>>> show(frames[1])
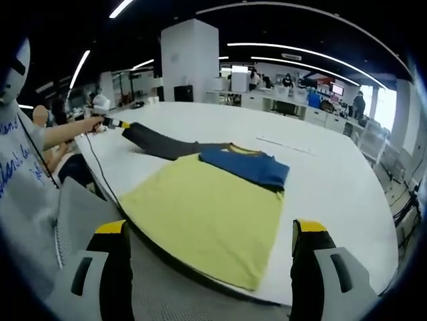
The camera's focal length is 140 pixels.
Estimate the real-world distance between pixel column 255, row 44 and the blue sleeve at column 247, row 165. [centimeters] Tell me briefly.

Roughly 543.4 centimeters in a straight line.

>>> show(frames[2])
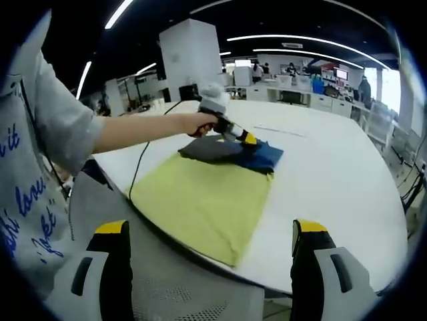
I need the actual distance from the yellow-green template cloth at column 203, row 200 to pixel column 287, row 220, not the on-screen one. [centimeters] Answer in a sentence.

It comes to 19.2 centimeters.

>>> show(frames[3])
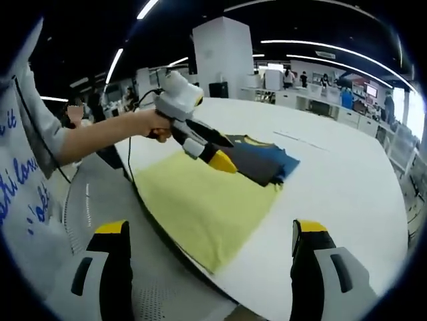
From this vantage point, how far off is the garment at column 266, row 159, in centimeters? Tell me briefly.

40.1 centimeters or so.

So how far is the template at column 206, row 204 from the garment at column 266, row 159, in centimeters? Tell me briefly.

Best guess: 22.6 centimeters.

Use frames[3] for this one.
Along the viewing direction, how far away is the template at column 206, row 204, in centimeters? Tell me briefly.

29.8 centimeters from the camera.

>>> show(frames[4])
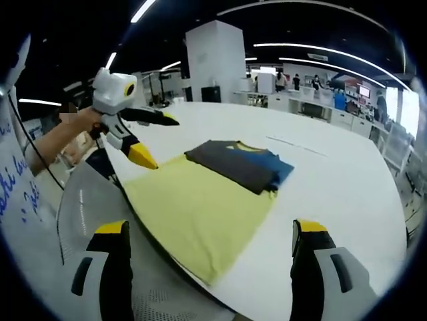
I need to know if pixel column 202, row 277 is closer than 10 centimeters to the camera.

nope

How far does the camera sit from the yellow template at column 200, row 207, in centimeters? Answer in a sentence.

The camera is 30.3 centimeters from the yellow template at column 200, row 207.

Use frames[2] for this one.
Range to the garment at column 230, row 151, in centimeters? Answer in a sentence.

It's roughly 47.2 centimeters from the lens.

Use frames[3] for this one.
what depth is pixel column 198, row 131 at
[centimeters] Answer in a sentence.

I'd say 30.8 centimeters.

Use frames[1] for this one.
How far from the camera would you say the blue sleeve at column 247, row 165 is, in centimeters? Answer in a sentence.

Its depth is about 43.3 centimeters.

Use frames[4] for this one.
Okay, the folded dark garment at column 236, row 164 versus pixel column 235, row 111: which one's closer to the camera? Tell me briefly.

The folded dark garment at column 236, row 164.

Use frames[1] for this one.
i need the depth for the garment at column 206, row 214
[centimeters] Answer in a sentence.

I'd estimate 28.9 centimeters.

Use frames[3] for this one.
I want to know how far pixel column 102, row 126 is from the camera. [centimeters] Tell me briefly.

Roughly 21.0 centimeters.

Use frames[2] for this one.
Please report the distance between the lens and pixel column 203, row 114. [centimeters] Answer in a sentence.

I'd estimate 32.2 centimeters.

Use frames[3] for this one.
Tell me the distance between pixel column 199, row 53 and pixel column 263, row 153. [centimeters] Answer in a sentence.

My estimate is 347.9 centimeters.

